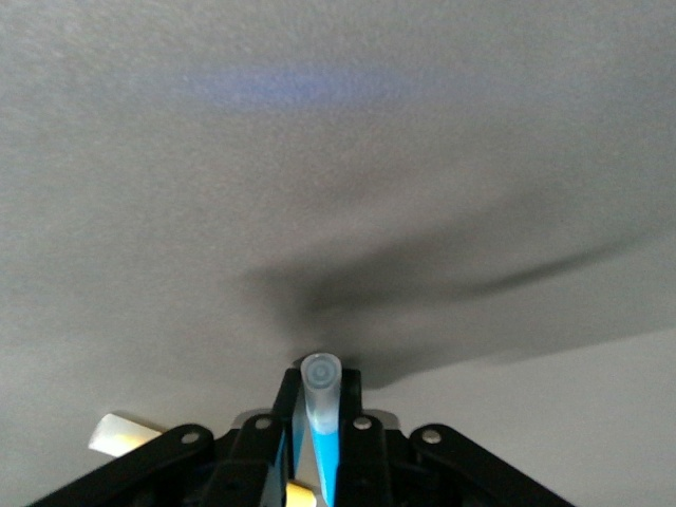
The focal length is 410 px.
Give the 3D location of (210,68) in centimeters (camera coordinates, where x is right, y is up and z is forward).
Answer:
(-2.6, 3.7, 8.1)

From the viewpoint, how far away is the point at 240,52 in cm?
7.9

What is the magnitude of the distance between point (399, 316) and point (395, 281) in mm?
16

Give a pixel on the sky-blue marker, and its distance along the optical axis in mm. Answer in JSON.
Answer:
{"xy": [319, 406], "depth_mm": 145}

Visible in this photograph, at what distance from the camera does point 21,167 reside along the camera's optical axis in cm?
9.7

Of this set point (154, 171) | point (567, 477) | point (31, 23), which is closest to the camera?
point (31, 23)

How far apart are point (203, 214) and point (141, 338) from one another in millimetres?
63

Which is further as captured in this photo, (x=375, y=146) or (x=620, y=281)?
(x=620, y=281)

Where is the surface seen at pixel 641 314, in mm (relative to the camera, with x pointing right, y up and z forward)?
(94, -18, 127)

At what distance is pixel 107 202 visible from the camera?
0.10 m

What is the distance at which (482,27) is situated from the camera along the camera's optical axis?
0.247 ft

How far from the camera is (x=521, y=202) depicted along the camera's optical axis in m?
0.10

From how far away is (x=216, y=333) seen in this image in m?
0.14

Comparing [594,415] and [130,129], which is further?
[594,415]

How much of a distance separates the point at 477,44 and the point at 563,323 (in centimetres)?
9.4

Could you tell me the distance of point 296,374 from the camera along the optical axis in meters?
0.15

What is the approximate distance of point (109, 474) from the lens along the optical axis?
99 mm

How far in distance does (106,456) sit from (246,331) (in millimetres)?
138
